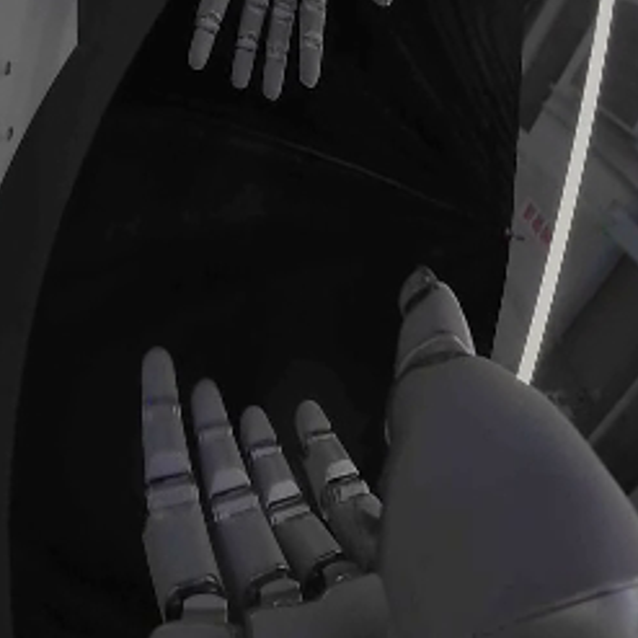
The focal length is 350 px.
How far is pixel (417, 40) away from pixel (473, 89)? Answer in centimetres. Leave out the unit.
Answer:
22.3
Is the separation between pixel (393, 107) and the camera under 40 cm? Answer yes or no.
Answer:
No
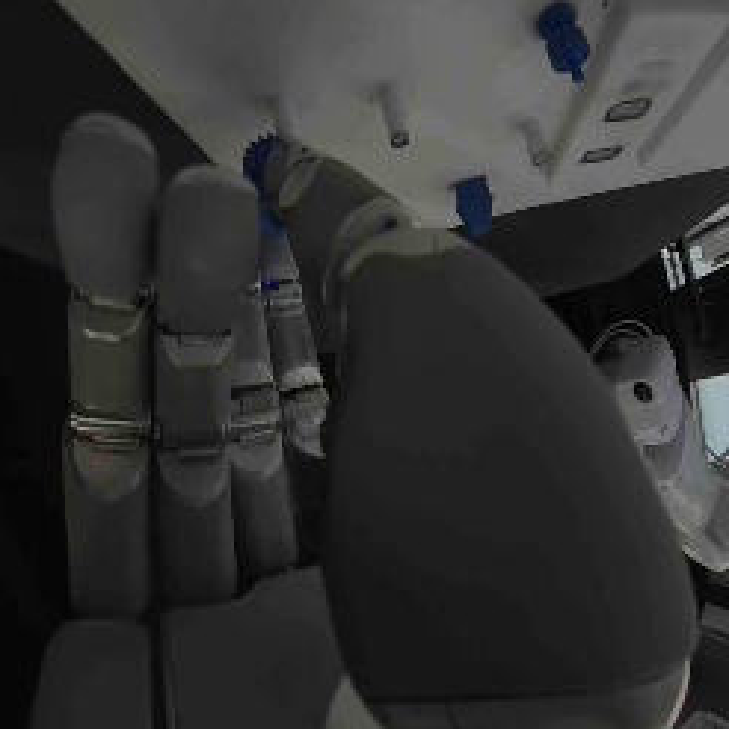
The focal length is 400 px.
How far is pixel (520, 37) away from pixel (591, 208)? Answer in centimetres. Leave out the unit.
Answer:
21.4
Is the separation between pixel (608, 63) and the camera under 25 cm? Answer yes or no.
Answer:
Yes
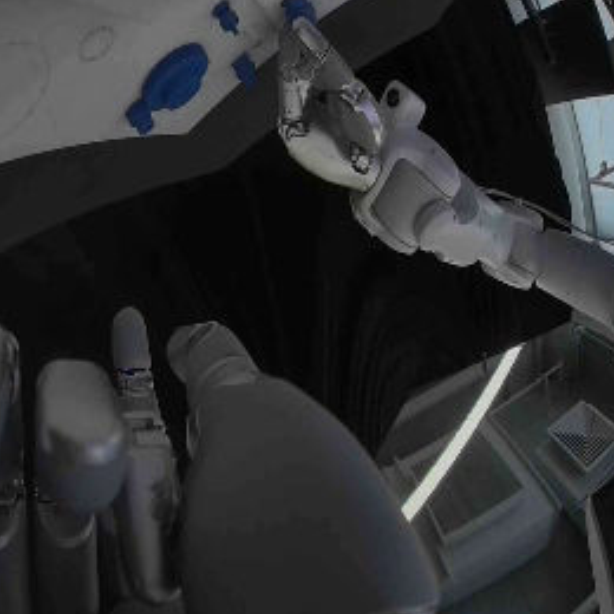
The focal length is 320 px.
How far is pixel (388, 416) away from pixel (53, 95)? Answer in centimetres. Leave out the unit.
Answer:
149.1
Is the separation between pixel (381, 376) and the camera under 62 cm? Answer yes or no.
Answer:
No
